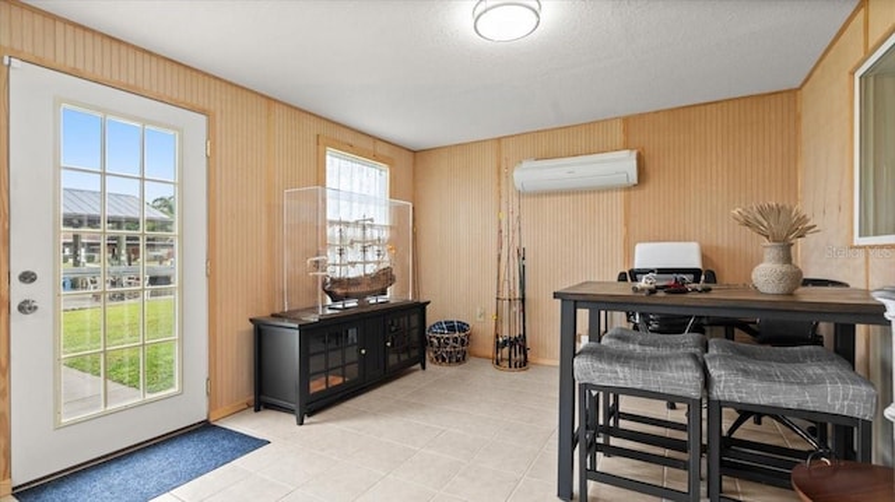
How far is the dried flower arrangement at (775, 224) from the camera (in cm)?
171.4
